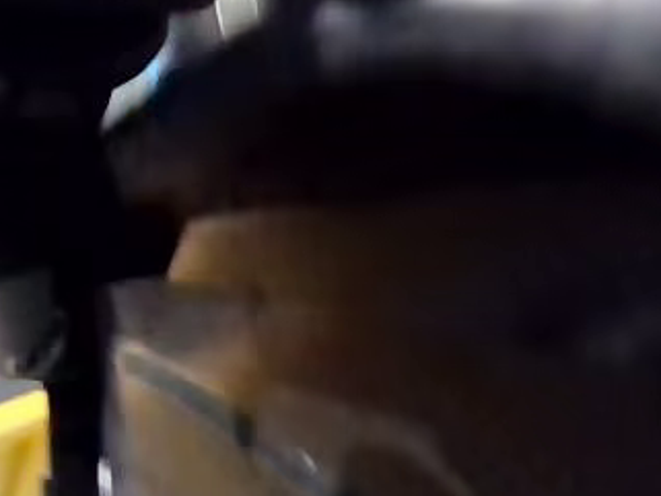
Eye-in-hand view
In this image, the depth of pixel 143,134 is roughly 3 inches.
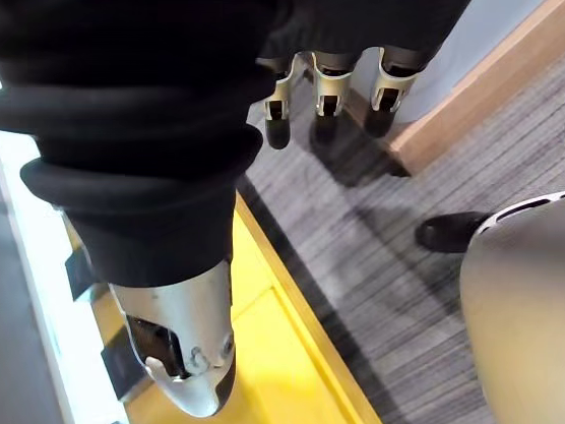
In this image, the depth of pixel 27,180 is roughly 2 inches.
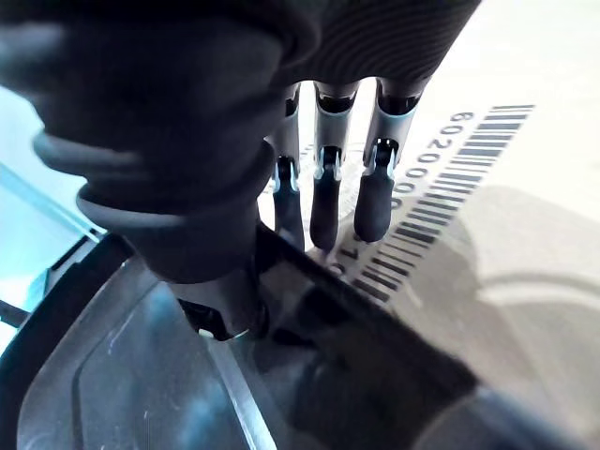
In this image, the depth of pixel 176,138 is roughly 2 inches.
